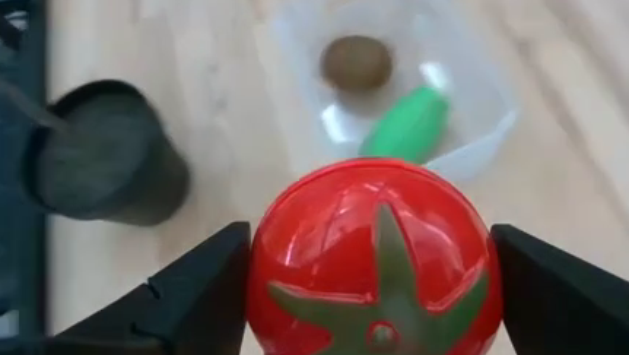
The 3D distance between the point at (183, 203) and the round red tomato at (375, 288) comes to 39.9 cm.
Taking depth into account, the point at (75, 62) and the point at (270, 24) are 24.6 cm apart.
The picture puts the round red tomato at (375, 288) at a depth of 8.3 cm.
